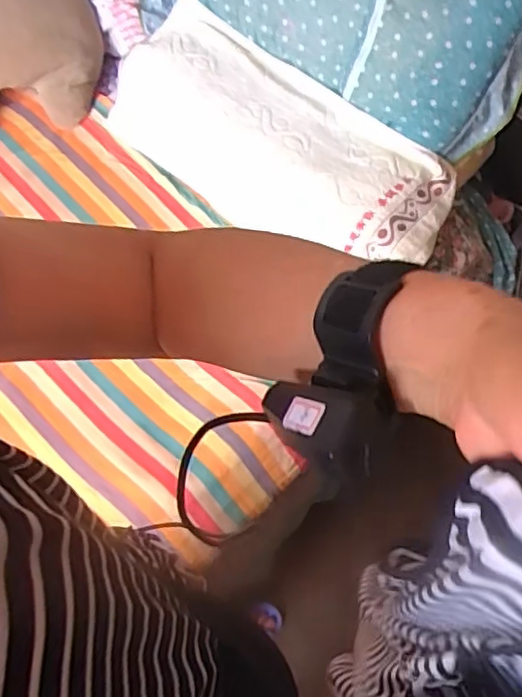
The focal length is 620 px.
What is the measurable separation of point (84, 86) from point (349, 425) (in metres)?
1.183

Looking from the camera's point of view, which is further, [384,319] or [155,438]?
[155,438]

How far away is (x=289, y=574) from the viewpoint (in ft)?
4.544

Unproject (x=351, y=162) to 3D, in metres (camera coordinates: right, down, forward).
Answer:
(0.156, -0.302, 1.034)

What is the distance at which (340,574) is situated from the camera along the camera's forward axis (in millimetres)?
1344

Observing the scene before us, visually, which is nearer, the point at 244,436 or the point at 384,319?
the point at 384,319

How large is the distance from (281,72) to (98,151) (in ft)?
1.218

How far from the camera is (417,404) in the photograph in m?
0.263

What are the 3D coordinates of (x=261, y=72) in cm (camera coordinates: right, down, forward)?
(1.0, -49.2, 116.1)

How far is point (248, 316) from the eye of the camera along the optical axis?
345 mm

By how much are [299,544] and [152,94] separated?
97.7cm

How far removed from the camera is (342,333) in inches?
10.62

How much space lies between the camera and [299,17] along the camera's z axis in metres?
1.104

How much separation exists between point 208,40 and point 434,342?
110.9cm

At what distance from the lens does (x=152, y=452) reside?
98.1 cm

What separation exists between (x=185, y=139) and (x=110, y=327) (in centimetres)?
87.7

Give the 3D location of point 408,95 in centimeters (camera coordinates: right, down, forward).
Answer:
(24.6, -40.6, 101.3)

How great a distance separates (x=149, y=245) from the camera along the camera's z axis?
38.1 cm

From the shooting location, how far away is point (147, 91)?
47.82 inches

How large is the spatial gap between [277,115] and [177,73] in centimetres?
20.3
